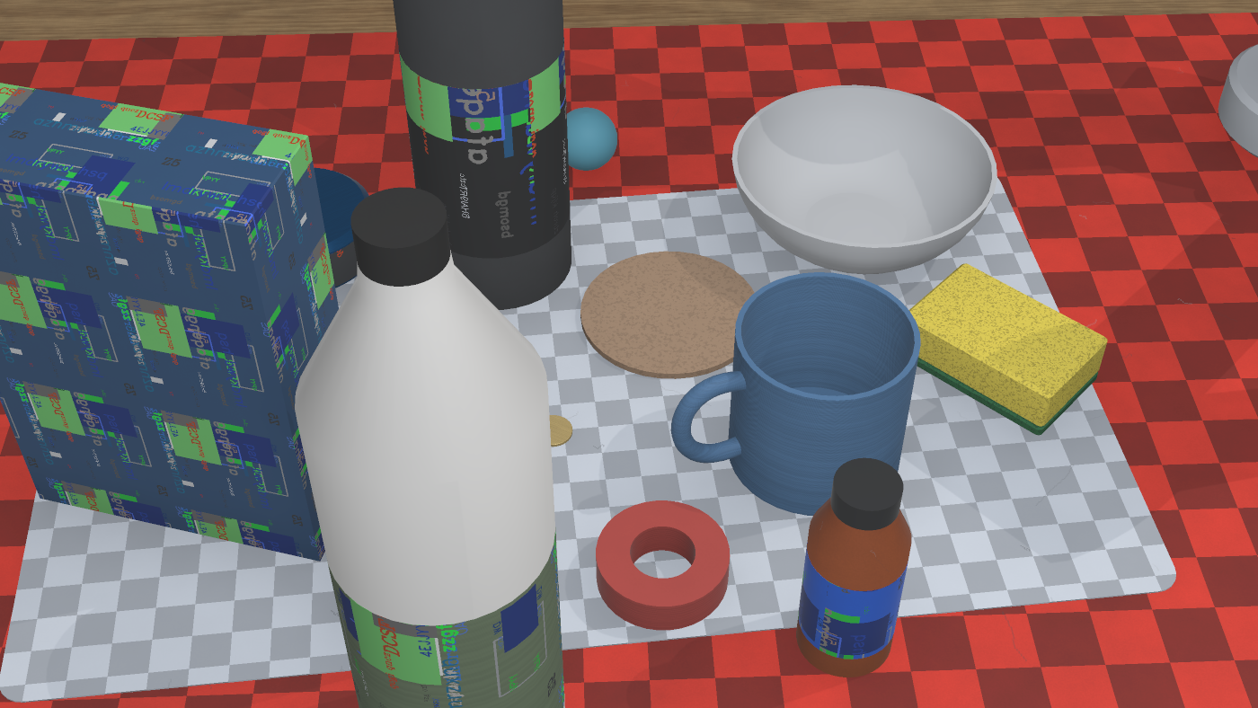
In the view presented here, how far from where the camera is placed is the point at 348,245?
0.918 m

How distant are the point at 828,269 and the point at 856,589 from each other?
0.909ft

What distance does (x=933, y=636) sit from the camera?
29.93 inches

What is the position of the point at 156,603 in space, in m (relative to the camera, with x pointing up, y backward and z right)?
(-0.122, -0.774, -0.230)

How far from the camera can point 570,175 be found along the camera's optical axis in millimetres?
1013

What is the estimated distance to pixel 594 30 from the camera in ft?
3.713

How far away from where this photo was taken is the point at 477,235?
88.3cm

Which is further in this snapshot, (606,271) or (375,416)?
(606,271)

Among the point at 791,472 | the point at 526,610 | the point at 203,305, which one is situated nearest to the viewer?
the point at 526,610

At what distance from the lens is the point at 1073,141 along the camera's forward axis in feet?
3.405

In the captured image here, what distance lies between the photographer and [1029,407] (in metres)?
0.843

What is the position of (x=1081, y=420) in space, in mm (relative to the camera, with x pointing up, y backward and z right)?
(-36, -860, 245)

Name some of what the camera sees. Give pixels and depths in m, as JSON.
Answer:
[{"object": "ball", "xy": [589, 138], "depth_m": 0.988}]

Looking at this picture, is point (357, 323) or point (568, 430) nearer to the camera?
point (357, 323)

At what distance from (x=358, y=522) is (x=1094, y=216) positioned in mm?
599

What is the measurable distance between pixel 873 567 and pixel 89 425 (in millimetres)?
378

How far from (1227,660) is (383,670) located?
40.4cm

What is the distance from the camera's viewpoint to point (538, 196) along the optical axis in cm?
87.6
